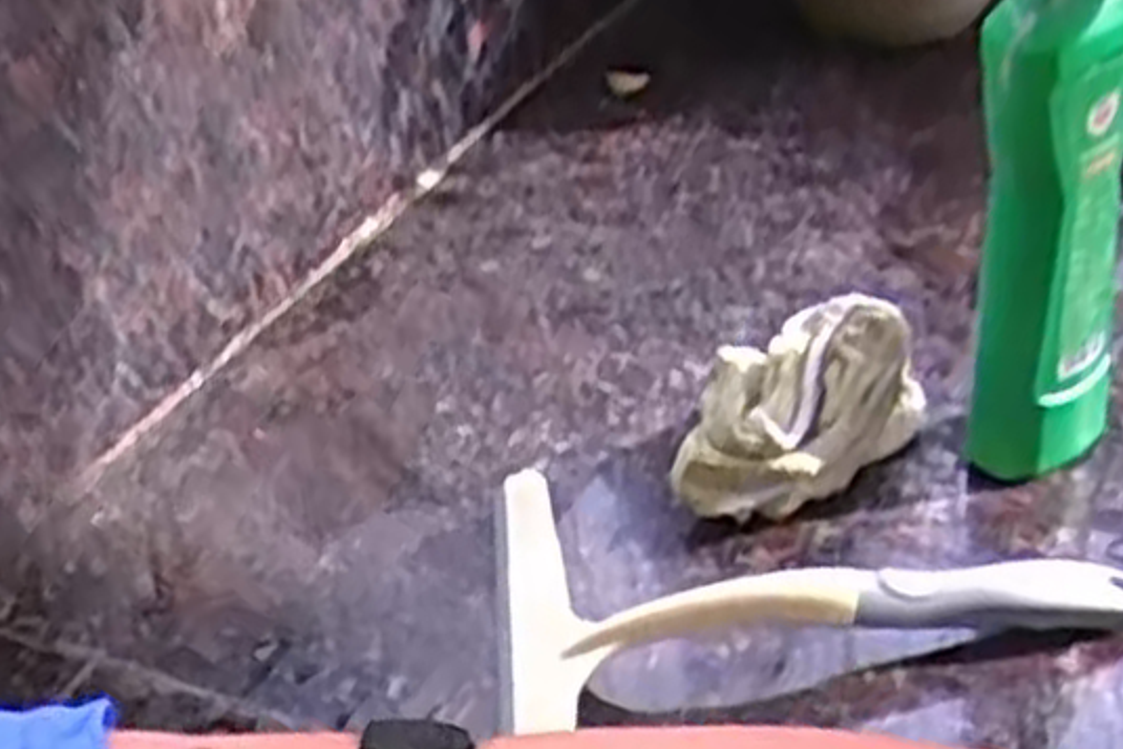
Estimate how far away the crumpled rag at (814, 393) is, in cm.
62.6
